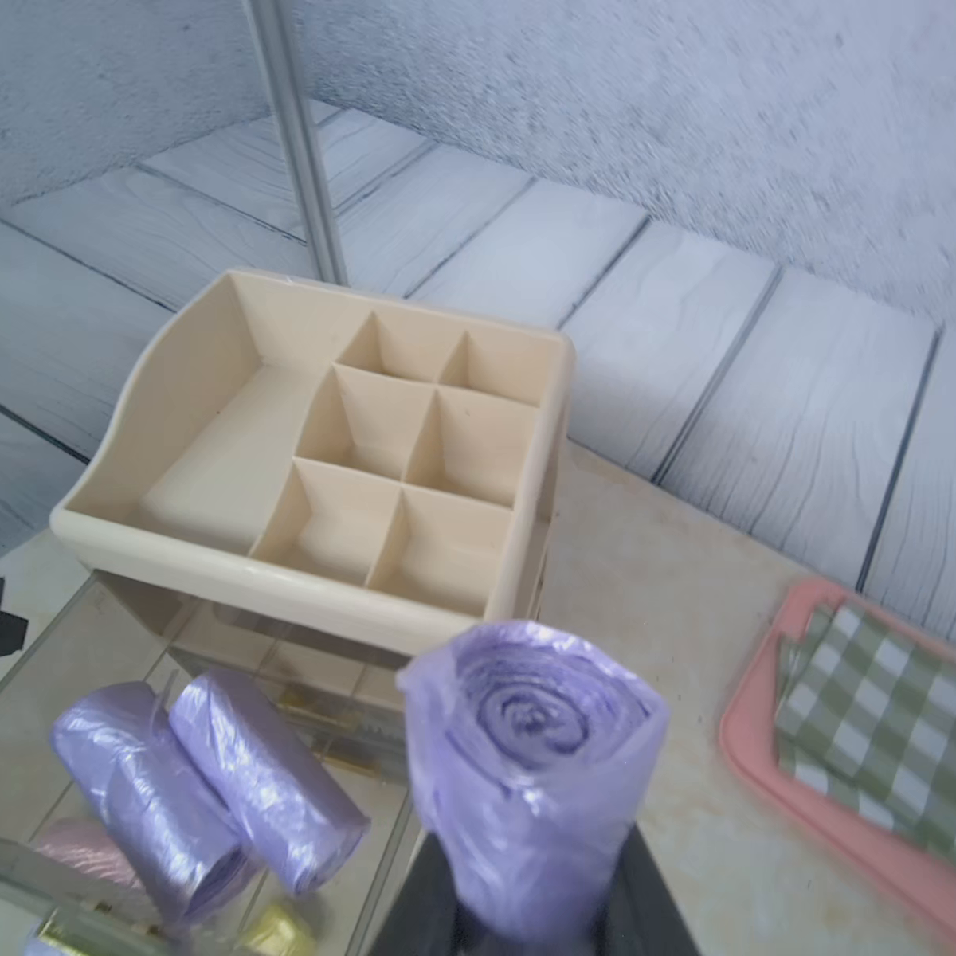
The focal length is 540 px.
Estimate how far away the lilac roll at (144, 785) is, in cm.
23.2
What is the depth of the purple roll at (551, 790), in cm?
8.5
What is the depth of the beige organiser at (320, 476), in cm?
26.4
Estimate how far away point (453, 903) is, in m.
0.071
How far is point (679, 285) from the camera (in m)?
0.519
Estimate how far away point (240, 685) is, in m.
0.257
